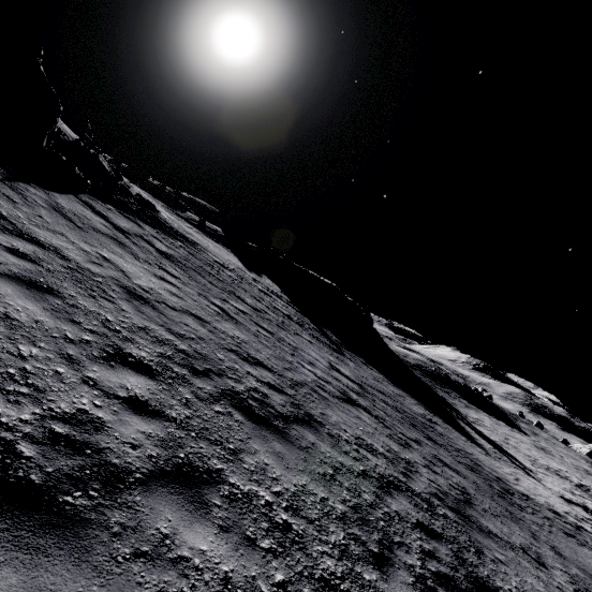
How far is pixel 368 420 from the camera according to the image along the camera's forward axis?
428 inches

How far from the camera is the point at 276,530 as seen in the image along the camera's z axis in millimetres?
4149

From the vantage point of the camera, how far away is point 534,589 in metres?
7.29

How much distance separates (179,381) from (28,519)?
323 cm

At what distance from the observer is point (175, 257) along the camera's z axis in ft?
47.6

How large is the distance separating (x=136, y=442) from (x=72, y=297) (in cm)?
343

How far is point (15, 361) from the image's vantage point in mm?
3943

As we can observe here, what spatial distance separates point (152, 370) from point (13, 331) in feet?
6.35

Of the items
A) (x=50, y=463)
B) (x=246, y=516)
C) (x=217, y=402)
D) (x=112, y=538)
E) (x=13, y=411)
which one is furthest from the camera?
(x=217, y=402)

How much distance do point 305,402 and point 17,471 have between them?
6510 mm

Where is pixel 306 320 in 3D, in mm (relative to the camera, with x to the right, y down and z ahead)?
(694, 1661, 23489)

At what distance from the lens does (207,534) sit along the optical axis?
3.50 meters

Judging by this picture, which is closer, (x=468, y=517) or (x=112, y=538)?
(x=112, y=538)

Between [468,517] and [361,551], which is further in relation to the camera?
[468,517]

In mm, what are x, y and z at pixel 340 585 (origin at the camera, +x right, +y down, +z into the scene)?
(515, 3352, 4012)

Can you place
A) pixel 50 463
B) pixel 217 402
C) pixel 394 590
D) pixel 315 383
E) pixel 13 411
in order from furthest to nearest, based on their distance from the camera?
pixel 315 383
pixel 217 402
pixel 394 590
pixel 13 411
pixel 50 463

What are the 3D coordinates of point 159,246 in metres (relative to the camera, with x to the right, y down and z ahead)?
(-5.80, -2.11, 14.51)

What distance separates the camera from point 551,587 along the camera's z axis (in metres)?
8.00

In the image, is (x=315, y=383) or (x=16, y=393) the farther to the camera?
(x=315, y=383)

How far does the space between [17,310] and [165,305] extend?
3.99 m

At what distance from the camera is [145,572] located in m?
2.81

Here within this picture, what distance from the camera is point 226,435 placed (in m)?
5.27

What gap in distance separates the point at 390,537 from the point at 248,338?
21.3ft
